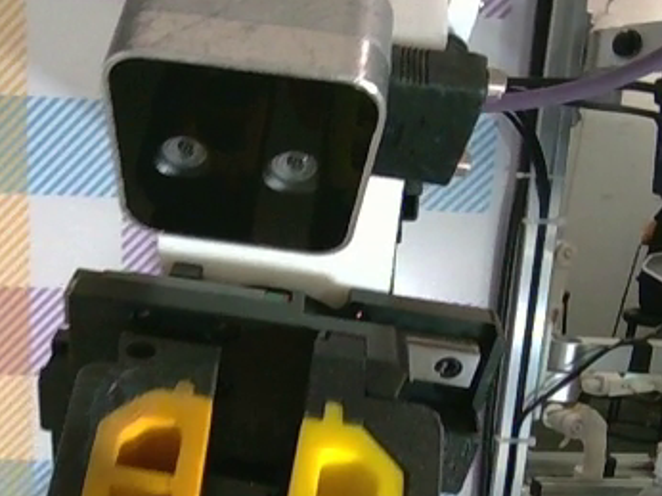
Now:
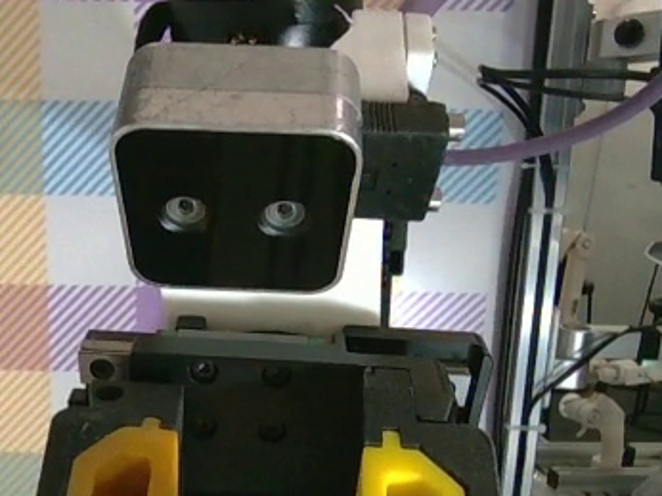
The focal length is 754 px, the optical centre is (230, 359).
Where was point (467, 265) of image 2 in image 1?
[460, 274]
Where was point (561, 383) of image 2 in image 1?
[552, 396]
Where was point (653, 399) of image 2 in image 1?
[625, 407]
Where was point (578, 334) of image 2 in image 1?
[570, 346]
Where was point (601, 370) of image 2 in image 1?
[585, 381]
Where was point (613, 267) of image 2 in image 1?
[591, 277]
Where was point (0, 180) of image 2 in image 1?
out of view
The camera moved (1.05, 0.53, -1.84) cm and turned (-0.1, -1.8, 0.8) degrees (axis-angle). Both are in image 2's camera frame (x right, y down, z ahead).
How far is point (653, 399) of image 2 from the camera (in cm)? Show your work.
Match in image 1: (625, 407)
Lens distortion: small
With the camera's turn undone = (625, 407) rotated by (0.1, 1.8, -0.8) degrees = (656, 401)
Parallax in x = 656 - 653 = 3 px, too small to triangulate
Depth by eye ≈ 355.3 cm
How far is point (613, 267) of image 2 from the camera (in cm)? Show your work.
Match in image 1: (591, 277)
Lens distortion: small
With the camera's turn undone = (591, 277) rotated by (0.1, 1.8, -0.8) degrees = (619, 269)
Parallax in x = 619 - 613 = 6 px, too small to triangulate
Depth by eye ≈ 360.3 cm
